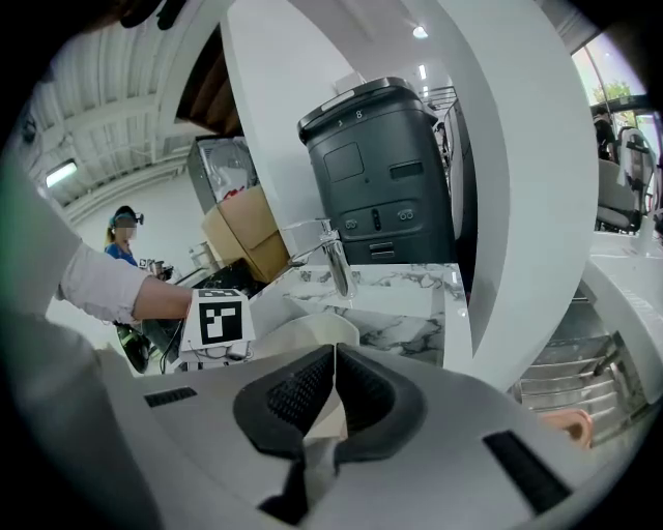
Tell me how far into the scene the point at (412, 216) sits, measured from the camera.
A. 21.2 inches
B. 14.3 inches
A

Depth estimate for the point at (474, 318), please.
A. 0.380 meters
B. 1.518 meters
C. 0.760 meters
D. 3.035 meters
A

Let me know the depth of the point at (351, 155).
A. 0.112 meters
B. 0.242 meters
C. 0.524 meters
C

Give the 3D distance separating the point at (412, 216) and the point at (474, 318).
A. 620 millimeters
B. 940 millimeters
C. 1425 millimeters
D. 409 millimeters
D

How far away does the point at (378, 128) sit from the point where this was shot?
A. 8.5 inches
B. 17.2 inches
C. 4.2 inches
B

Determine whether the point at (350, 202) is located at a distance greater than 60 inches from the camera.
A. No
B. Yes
A

